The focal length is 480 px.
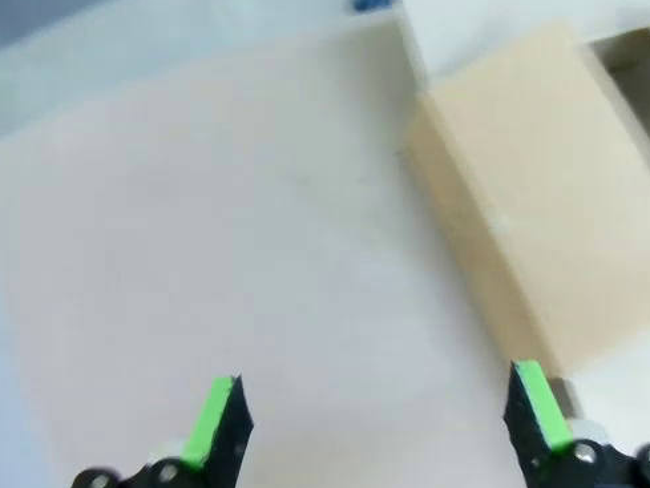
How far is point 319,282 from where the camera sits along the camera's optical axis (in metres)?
0.45

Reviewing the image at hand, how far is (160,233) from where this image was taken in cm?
43.3

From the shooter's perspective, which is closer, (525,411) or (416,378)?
(525,411)

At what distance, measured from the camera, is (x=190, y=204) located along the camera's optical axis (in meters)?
0.45

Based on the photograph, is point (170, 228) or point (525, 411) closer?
point (525, 411)

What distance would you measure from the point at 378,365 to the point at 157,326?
0.676 ft

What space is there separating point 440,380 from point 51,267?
387mm

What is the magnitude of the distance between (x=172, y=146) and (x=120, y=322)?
0.594 ft

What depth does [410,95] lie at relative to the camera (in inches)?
21.76

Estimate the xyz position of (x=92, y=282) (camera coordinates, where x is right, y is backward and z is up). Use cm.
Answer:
(-21.1, -40.3, -3.5)

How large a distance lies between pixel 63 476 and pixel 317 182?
371 mm

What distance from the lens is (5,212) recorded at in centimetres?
39.9

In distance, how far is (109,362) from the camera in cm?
38.6

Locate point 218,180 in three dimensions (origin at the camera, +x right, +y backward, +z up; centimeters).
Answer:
(-10.4, -46.3, 6.2)

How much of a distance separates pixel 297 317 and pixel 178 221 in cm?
14.3

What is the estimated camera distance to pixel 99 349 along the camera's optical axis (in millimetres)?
387

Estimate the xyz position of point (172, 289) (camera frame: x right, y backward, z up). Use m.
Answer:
(-0.138, -0.420, -0.041)

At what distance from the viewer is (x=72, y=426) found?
359 mm

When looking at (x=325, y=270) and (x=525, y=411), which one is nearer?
(x=525, y=411)

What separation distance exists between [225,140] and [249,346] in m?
0.21

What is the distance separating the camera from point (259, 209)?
0.46m
